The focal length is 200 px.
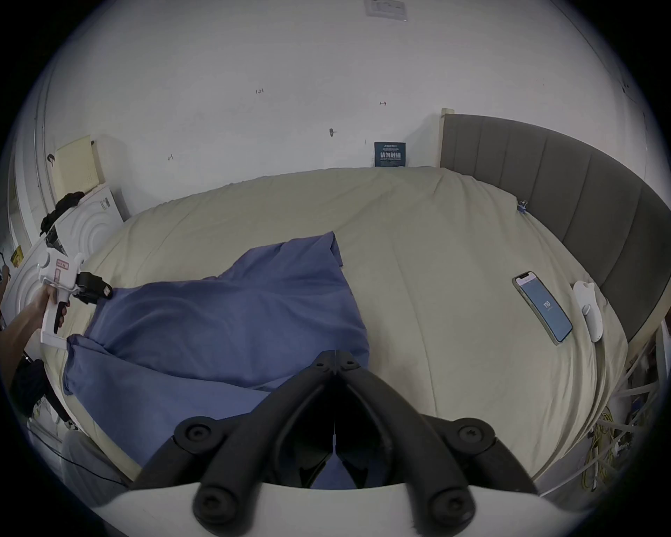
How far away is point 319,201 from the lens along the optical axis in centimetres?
51.4

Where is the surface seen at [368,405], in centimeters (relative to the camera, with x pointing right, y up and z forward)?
(1.2, -5.0, 6.1)

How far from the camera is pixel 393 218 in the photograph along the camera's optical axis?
0.411 m

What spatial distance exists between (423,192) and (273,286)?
50.2 cm

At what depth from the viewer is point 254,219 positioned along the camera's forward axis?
0.469m

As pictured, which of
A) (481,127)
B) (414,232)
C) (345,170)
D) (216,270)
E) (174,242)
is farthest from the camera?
(345,170)

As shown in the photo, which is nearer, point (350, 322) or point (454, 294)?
point (350, 322)

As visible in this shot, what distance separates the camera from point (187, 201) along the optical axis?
76.8 cm

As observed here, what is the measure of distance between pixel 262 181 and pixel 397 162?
2.337 feet

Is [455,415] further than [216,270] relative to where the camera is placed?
No

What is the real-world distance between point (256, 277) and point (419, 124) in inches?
43.73

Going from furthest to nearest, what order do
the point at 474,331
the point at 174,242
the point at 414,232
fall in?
the point at 174,242
the point at 414,232
the point at 474,331

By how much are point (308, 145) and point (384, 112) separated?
433mm

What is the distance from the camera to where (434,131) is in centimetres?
83.4

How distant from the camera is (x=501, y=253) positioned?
11.81 inches

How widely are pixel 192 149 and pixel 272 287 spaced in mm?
1154

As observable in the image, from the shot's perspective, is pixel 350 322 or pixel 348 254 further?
pixel 348 254

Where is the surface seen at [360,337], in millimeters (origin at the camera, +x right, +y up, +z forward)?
(25, -68, 189)

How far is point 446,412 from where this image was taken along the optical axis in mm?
143

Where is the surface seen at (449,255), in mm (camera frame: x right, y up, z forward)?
(198, 23, 309)

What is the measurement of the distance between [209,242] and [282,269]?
0.270 metres

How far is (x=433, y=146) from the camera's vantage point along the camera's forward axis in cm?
89.1

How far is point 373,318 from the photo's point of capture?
0.237 meters
